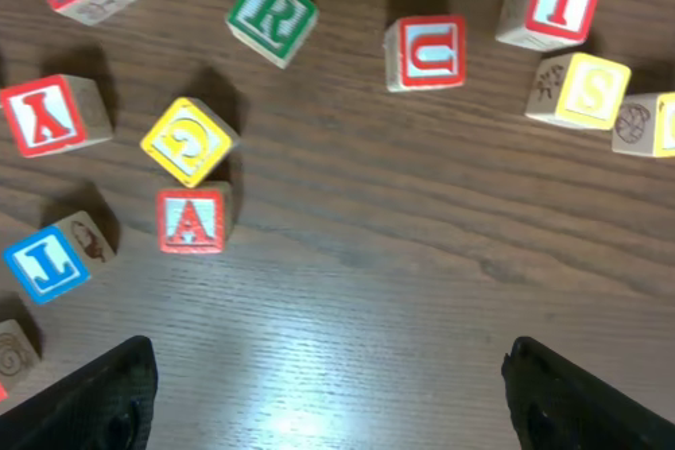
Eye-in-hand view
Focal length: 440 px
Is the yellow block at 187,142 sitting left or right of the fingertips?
Left.
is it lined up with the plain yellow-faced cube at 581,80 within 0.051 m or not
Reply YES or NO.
NO.
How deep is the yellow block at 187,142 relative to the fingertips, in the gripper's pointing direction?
0.117 m.
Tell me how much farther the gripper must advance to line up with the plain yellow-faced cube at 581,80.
0.136 m.
